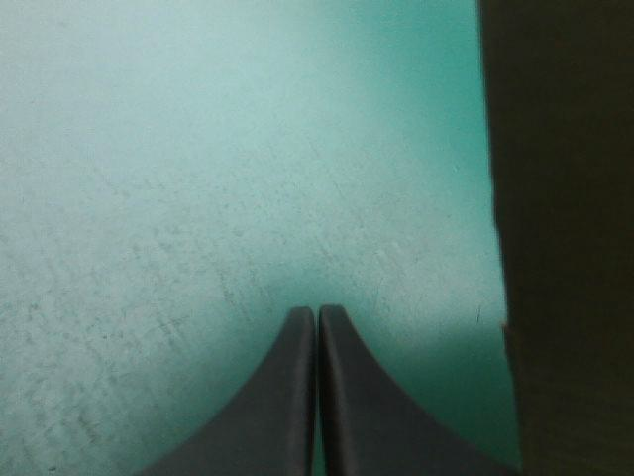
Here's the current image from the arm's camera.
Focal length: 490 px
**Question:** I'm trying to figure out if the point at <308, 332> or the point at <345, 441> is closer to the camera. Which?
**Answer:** the point at <345, 441>

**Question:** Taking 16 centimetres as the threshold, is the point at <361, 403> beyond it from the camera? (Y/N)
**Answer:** N

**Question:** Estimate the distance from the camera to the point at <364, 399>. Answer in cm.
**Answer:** 7.7 centimetres

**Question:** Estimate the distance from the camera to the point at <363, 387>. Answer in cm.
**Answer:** 8.1 centimetres

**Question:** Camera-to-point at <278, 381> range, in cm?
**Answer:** 8.3 centimetres

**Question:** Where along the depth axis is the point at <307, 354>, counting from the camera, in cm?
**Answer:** 9.3 centimetres

